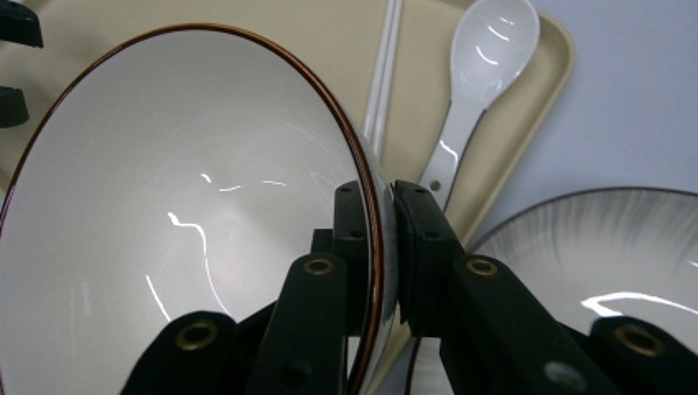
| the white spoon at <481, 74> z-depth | 22.9cm. |
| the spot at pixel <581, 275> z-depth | 19.0cm. |
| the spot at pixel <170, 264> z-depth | 19.2cm. |
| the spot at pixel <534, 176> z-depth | 21.7cm. |
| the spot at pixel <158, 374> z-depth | 5.2cm. |
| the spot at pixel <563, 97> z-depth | 22.8cm. |
